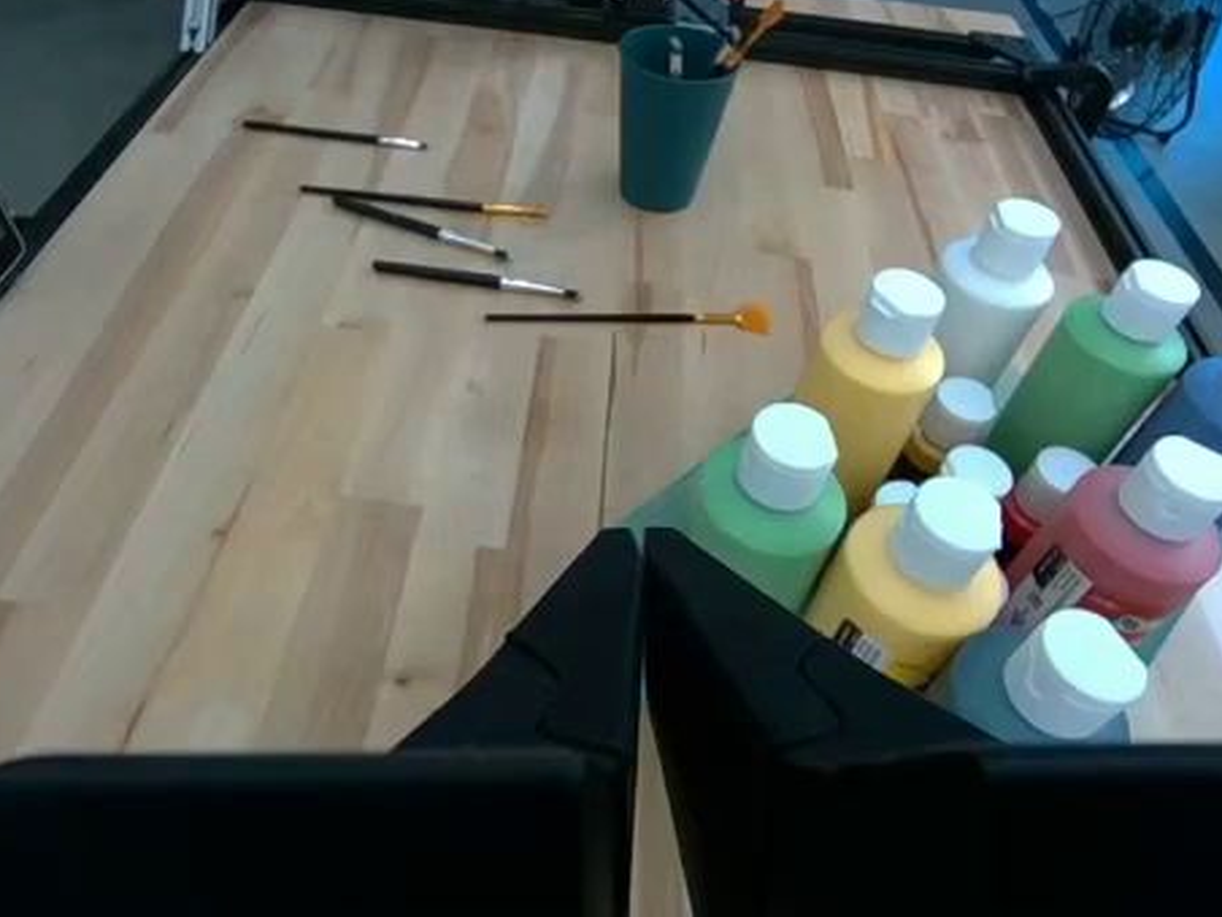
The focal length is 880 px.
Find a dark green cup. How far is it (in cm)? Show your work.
Pixel: (671, 106)
Edge pixels: (623, 117), (720, 117)
Apparent size = 720 - 623 = 97 px
Real size: about 6.4 cm
Depth = focal length * real size / apparent size = 880 * 6.4 / 97 = 58.1 cm
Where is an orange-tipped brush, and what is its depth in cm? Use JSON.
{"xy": [750, 317], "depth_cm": 55.7}
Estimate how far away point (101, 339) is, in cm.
49.5
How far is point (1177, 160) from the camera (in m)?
2.536
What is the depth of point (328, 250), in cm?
56.6
